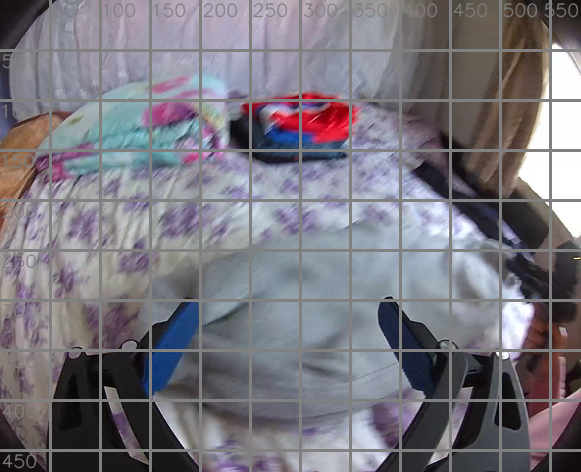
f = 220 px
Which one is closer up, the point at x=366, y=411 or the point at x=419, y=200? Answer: the point at x=366, y=411
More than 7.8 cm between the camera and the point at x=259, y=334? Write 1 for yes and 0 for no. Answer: 1
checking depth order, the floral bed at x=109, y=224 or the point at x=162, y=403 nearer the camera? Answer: the point at x=162, y=403
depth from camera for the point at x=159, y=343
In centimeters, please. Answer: approximately 7.0 cm
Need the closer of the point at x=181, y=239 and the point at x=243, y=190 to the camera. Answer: the point at x=181, y=239
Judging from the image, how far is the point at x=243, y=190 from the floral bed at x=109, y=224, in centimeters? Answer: approximately 20.7 cm
